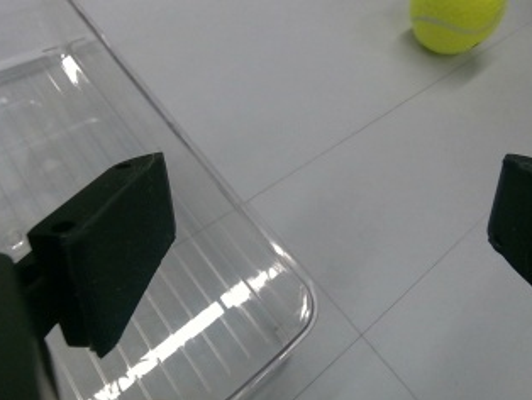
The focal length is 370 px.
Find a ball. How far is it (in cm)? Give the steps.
Position in the image: (459, 22)
Edge pixels: (412, 27), (495, 27)
Apparent size = 495 − 412 = 83 px
True size ≈ 5.7 cm
Depth = focal length × true size / apparent size = 370 × 5.7 / 83 = 25.4 cm
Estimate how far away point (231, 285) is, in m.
0.176
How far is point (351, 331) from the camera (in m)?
0.172
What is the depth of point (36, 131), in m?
0.208
